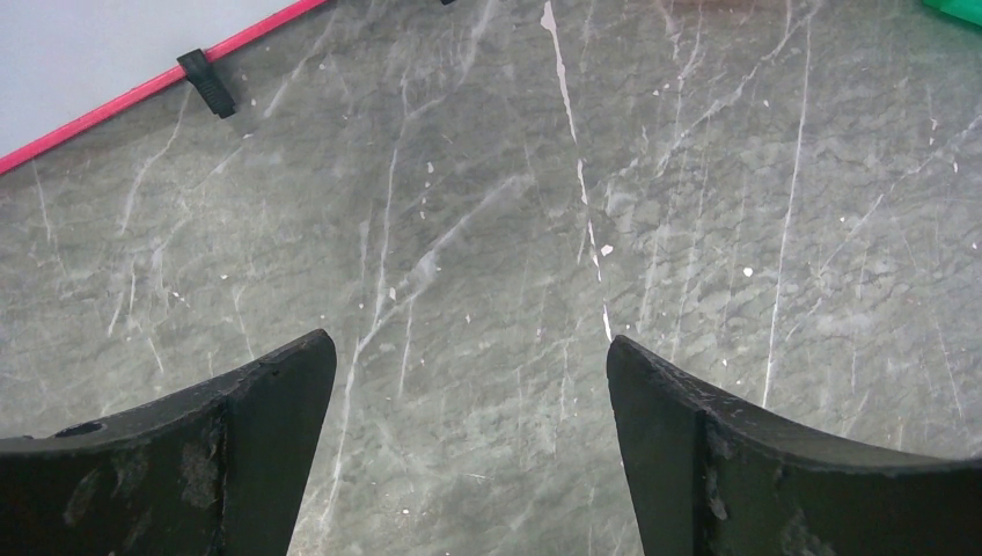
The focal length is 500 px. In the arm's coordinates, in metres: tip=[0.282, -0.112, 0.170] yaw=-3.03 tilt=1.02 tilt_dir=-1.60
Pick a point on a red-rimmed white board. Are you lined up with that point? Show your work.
Red-rimmed white board: at (90, 51)
Where the gripper would land if lowered vertically: (417, 338)
Offset right in the picture ≈ -0.170 m
Offset up in the picture ≈ 0.138 m
Picture right, in the arm's axes = (cos(yaw), sin(yaw)) = (cos(-3.03), sin(-3.03)) = (-0.994, -0.111)
Picture up, in the arm's axes = (-sin(yaw), cos(yaw)) = (0.111, -0.994)
Move = offset right × picture right + offset up × picture up = -0.170 × (-0.994, -0.111) + 0.138 × (0.111, -0.994) = (0.184, -0.118) m
Goal = tip + move = (0.282, -0.112) + (0.184, -0.118) = (0.466, -0.230) m
Distance to move = √(0.184² + (-0.118)²) = 0.219 m
Lined up (within 0.02 m)? 0.219 ≥ 0.02, so no
